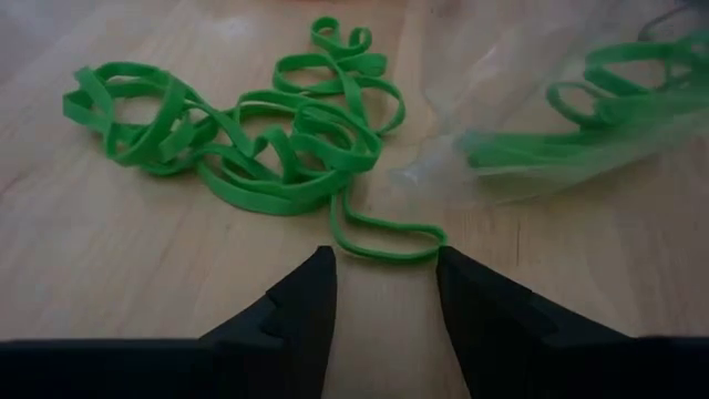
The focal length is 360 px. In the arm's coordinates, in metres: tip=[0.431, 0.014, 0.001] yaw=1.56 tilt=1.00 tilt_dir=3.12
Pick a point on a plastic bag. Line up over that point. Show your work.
Plastic bag: at (562, 99)
Where the gripper would land: (390, 265)
Offset right in the picture ~ 0.076 m
Offset up in the picture ~ 0.074 m
Picture right, in the arm's axes = (cos(yaw), sin(yaw)) = (cos(1.56), sin(1.56)) = (0.011, 1.000)
Picture up, in the arm's axes = (-sin(yaw), cos(yaw)) = (-1.000, 0.011)
Move = offset right * picture right + offset up * picture up = 0.076 * (0.011, 1.000) + 0.074 * (-1.000, 0.011) = (-0.073, 0.077) m
Goal = tip + move = (0.431, 0.014) + (-0.073, 0.077) = (0.358, 0.091) m
Distance to move = sqrt((-0.073)**2 + 0.077**2) = 0.106 m
Lined up already (within 0.02 m)? 0.106 >= 0.02, so no
